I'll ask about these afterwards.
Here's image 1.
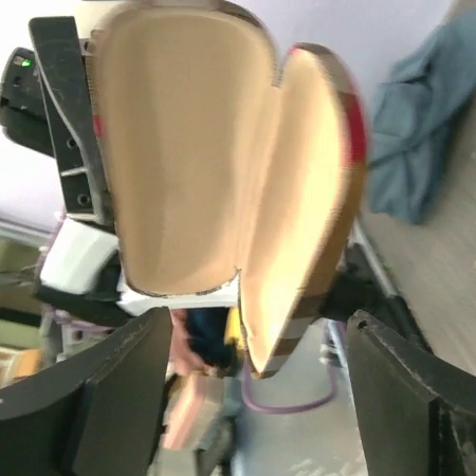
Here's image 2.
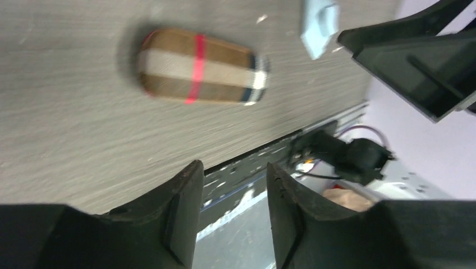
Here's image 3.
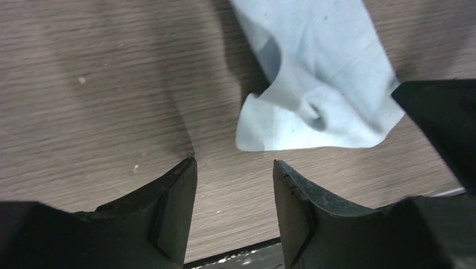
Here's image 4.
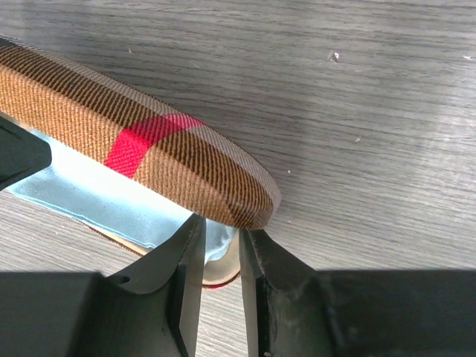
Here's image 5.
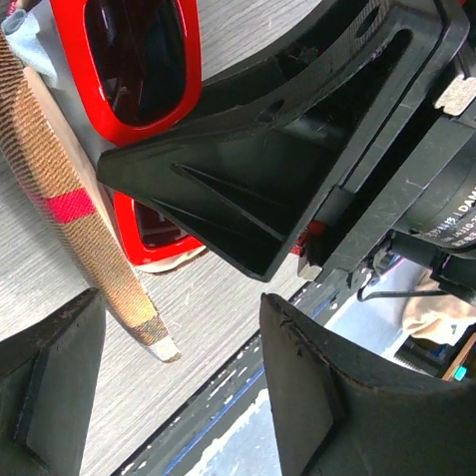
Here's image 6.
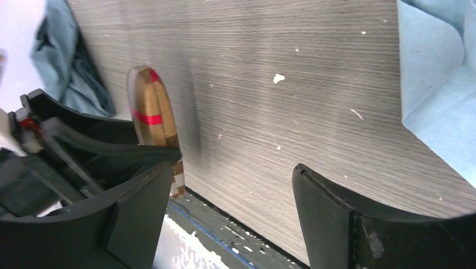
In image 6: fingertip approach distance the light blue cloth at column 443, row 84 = 14 mm
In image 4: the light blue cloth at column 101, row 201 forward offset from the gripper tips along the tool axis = 21 mm
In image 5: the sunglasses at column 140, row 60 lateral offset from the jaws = 15 mm left
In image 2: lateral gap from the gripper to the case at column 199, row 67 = 30 mm left
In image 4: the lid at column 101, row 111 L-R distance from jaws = 35 mm left
